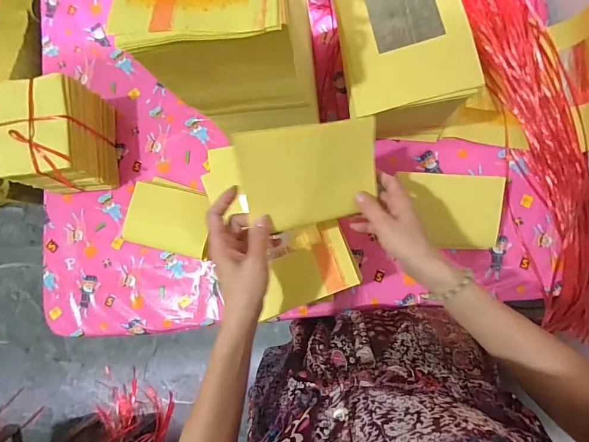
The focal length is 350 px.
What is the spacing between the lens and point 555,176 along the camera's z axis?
1.816 feet

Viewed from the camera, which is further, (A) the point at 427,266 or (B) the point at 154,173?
(B) the point at 154,173

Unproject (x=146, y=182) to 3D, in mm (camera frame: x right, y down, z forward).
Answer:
(-265, -70, 656)

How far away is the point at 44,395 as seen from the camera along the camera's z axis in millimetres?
1448

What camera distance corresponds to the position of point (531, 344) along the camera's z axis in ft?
1.08

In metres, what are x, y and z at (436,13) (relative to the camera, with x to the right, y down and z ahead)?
(0.190, -0.277, 0.457)

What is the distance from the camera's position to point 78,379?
1.44 meters

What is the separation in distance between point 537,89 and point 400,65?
0.981 feet

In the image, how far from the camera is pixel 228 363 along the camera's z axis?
1.186 ft

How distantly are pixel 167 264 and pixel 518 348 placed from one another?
0.56 metres

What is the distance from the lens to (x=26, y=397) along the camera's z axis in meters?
1.46

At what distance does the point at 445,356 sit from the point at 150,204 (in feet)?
1.78

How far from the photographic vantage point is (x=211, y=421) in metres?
0.35

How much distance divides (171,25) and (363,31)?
0.26m

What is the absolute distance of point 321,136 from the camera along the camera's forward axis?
39.8cm

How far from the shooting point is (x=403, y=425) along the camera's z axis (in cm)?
24.2

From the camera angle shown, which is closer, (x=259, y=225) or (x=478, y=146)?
(x=259, y=225)

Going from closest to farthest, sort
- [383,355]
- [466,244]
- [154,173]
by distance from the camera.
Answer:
[383,355] < [466,244] < [154,173]

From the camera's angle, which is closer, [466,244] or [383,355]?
[383,355]

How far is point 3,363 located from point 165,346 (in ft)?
2.09

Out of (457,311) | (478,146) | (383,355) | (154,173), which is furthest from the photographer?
(154,173)

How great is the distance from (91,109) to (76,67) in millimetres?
162

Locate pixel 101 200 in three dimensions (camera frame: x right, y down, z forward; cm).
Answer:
(-35.8, -3.8, 68.5)
